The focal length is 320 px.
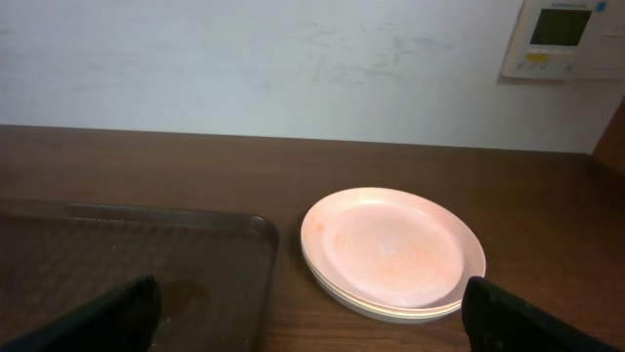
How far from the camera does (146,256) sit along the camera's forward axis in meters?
0.332

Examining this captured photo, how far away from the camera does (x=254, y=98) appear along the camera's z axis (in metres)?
0.592

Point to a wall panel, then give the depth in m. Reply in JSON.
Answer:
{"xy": [564, 36], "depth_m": 0.525}

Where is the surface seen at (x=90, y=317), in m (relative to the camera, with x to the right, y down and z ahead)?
(-0.047, 0.030, 0.067)

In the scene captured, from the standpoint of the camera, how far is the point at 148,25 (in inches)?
20.88

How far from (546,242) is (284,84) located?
46.0 centimetres

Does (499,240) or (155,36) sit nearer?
(499,240)

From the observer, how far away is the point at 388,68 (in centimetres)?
56.0

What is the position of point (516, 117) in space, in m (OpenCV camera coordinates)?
(0.395, -0.109, 0.602)

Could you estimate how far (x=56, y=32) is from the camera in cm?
53.9

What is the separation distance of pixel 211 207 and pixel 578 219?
50.2 cm

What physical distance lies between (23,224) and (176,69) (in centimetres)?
33.2

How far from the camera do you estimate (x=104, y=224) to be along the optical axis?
1.222ft

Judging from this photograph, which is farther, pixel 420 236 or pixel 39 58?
pixel 39 58

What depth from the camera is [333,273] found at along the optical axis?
318 mm

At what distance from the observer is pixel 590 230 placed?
0.413 metres

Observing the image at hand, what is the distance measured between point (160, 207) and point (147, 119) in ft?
0.990

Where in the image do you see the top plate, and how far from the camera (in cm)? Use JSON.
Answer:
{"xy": [392, 251], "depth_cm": 34.9}

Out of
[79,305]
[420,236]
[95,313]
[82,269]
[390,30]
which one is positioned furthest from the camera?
[390,30]
